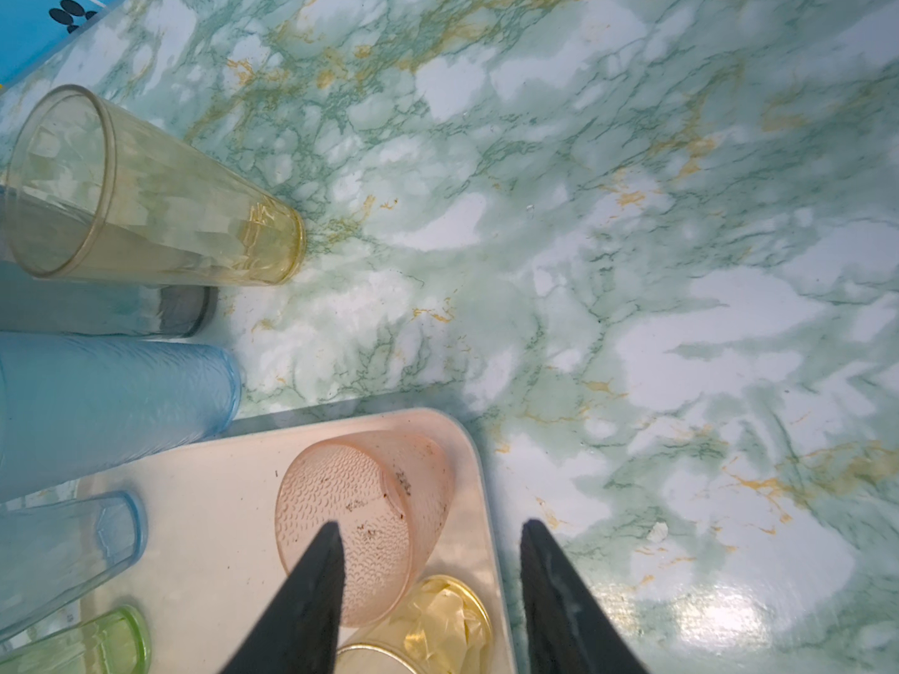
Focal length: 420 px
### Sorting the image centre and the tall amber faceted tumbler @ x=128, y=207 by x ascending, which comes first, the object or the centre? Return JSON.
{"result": "the object"}

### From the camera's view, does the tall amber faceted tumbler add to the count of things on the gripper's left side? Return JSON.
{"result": "yes"}

